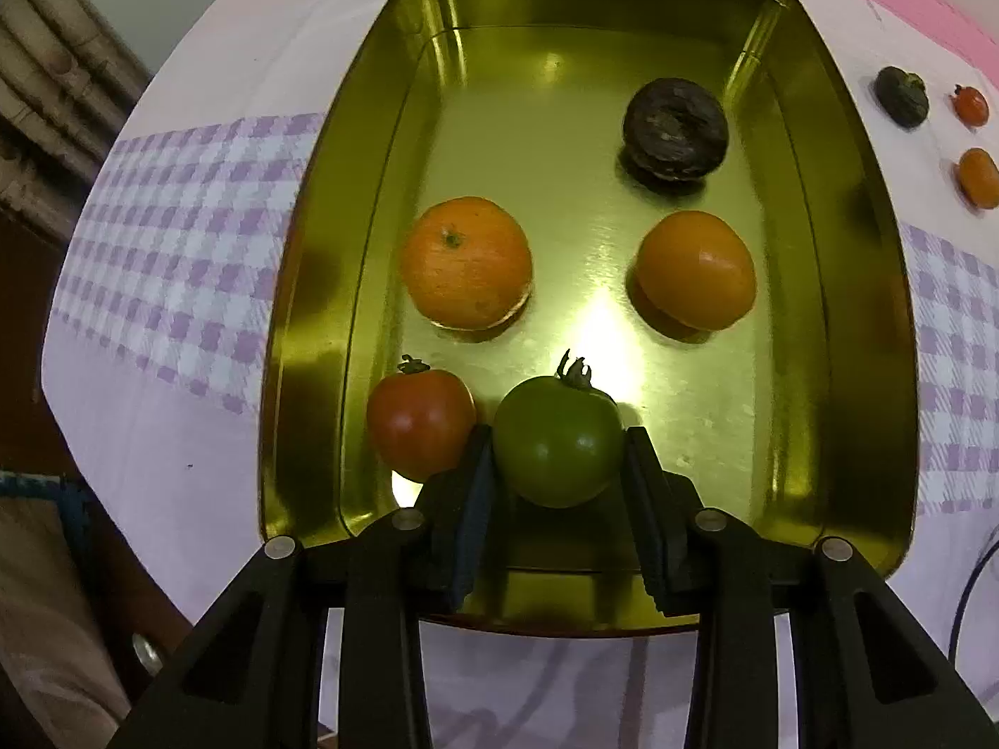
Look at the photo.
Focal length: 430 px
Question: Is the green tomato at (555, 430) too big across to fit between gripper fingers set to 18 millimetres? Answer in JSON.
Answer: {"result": true}

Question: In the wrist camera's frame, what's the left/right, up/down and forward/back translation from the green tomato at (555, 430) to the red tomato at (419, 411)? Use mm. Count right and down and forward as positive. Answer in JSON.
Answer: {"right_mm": -36, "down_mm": -3, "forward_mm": 6}

